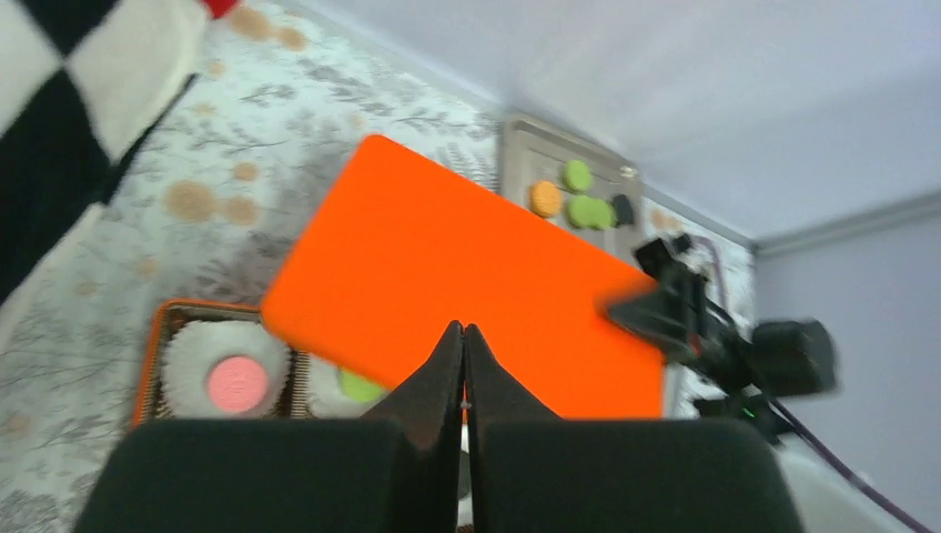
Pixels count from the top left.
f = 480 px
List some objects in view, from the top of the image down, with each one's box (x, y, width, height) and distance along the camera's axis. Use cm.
black and white checkered cloth: [0, 0, 209, 303], 27.4 cm
gray tray: [500, 113, 184, 303], 64.7 cm
green disc: [563, 160, 31, 32], 66.8 cm
orange disc: [530, 180, 33, 38], 62.0 cm
green disc: [566, 194, 30, 34], 65.5 cm
green disc: [589, 199, 28, 31], 67.7 cm
pink disc: [206, 355, 63, 58], 38.4 cm
green disc: [340, 370, 45, 33], 43.1 cm

